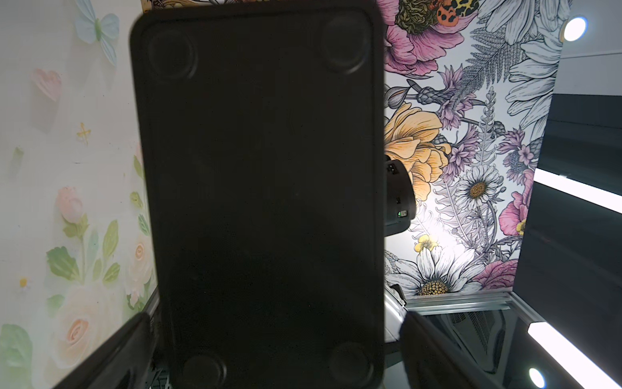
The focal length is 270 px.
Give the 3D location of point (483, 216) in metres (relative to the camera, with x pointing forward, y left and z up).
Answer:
(0.819, -0.472, -0.053)

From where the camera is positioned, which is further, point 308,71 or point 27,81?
point 27,81

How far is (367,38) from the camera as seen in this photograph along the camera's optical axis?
6.5 cm

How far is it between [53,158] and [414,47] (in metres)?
0.710

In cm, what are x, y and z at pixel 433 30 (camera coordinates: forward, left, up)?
(63.9, -27.9, 35.7)

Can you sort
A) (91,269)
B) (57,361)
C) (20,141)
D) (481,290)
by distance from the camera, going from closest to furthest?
(20,141), (57,361), (91,269), (481,290)

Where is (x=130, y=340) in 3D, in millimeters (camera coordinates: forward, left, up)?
(75, 52, -39)

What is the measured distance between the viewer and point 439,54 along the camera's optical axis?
25.93 inches

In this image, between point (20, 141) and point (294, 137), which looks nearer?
point (294, 137)

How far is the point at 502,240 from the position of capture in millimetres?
854

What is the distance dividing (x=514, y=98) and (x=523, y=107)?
35mm

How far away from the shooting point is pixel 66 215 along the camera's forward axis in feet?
0.929

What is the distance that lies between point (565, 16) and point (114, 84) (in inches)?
37.78

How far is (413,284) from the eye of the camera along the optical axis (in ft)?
2.857

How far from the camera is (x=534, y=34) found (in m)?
0.671

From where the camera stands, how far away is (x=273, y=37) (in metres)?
0.063

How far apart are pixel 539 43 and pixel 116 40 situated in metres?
0.902

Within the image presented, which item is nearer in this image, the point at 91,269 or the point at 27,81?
the point at 27,81

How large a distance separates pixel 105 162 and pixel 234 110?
0.402 metres

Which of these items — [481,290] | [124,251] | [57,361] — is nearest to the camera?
[57,361]

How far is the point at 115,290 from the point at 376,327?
0.424 meters

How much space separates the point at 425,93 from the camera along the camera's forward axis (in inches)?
26.97

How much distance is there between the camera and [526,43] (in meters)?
0.676
